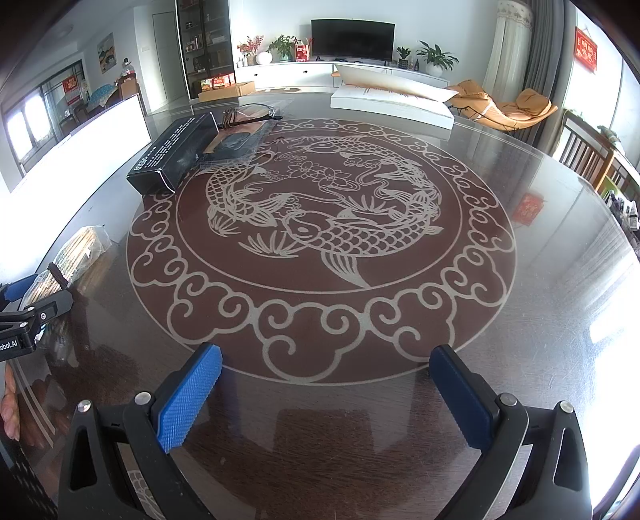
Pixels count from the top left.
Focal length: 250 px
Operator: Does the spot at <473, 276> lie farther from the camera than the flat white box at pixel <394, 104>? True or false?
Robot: false
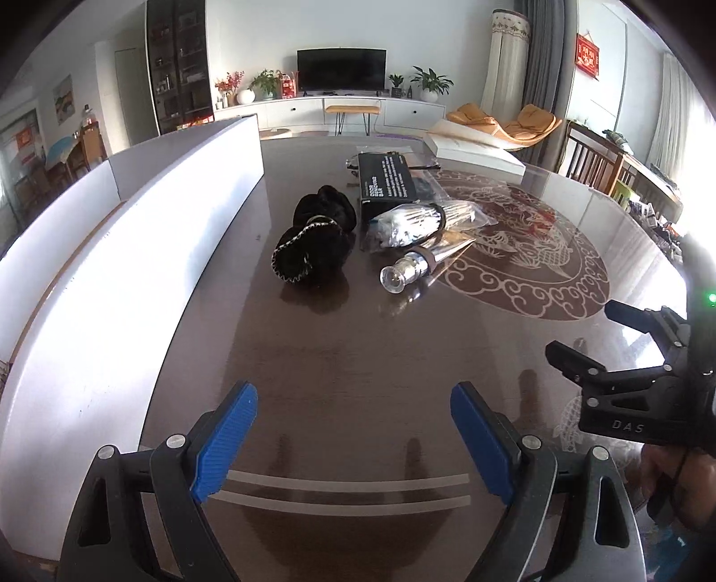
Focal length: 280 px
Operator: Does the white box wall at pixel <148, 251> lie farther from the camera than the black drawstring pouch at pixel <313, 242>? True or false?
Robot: false
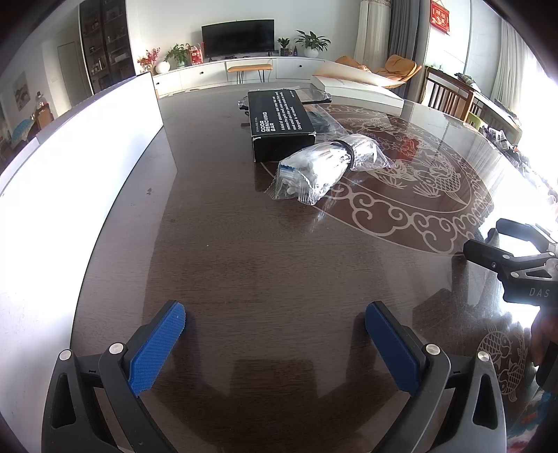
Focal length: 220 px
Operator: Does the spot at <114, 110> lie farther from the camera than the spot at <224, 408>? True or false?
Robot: true
